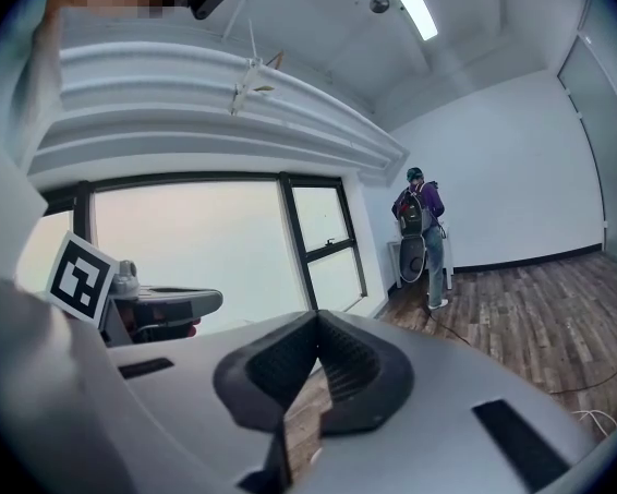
Estimate how far from the lens point (x=397, y=264) is. Give it in meters. Tell me briefly.
Answer:
The depth of point (x=397, y=264) is 2.25 metres.
Estimate how far from the lens point (x=244, y=124) is. Give it in meters. Tell me briefly.
Answer:
The depth of point (x=244, y=124) is 1.02 metres.
Estimate how far from the lens point (x=434, y=239) is. Give it in meters. Tell me briefly.
Answer:
The depth of point (x=434, y=239) is 1.41 metres.
Estimate how far from the lens point (x=371, y=117) is. Give it in meters. Tell me briefly.
Answer:
The depth of point (x=371, y=117) is 2.24 metres.
Estimate how far from the lens point (x=255, y=218) is. Give it in meters. Tell me briefly.
Answer:
The depth of point (x=255, y=218) is 1.43 metres.
Estimate how far from the lens point (x=283, y=306) is. Give it in meters. Tell me briefly.
Answer:
The depth of point (x=283, y=306) is 1.52 metres.
depth of point (x=179, y=231)
Give it in meters. Tell me briefly.
Answer:
From where the picture was taken, point (x=179, y=231) is about 1.05 metres away.
